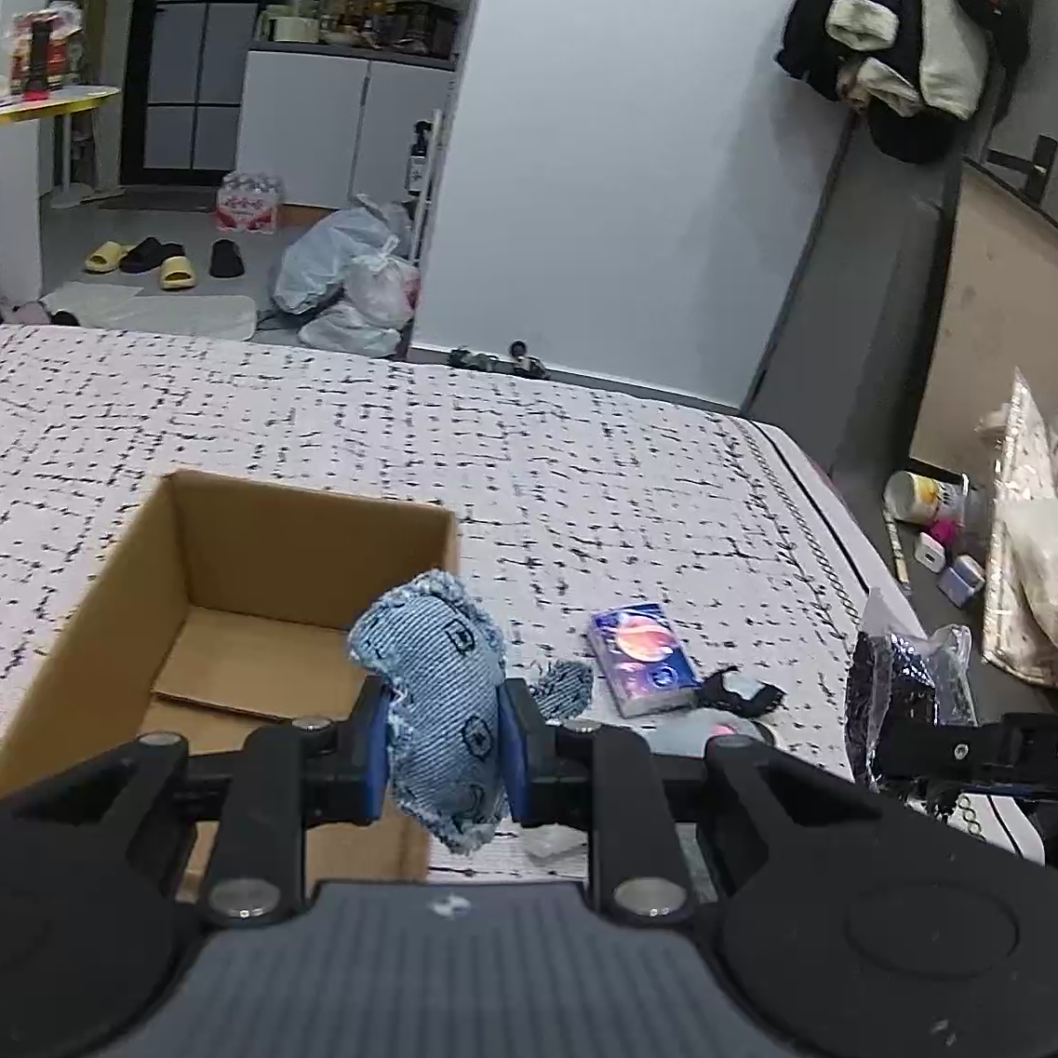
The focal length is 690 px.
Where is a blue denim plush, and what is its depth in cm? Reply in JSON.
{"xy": [433, 645], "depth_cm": 14.6}
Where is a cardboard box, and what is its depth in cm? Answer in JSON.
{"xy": [215, 620], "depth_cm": 38.9}
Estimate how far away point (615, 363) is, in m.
1.755
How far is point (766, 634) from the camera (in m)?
0.491
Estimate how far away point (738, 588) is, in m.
0.529
